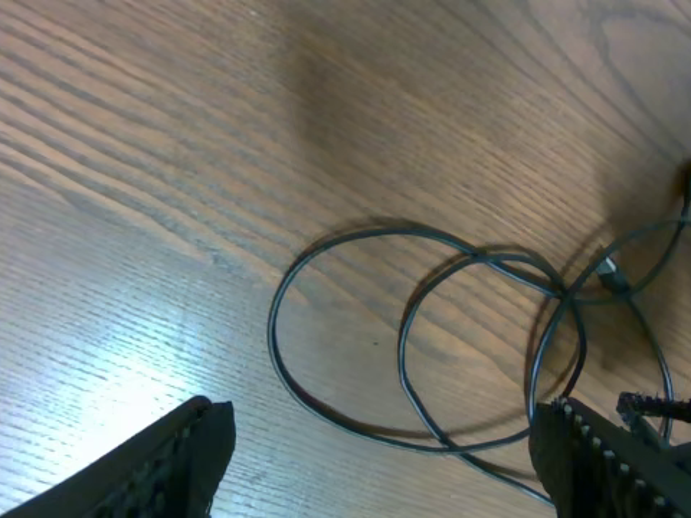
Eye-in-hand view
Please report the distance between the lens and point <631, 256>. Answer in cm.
Roughly 32 cm

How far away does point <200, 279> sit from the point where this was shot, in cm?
Roughly 27 cm

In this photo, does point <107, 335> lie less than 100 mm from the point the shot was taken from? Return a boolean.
False

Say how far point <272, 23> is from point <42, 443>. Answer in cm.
Roughly 26 cm

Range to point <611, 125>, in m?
Roughly 0.31 m

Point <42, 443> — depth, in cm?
Roughly 26 cm

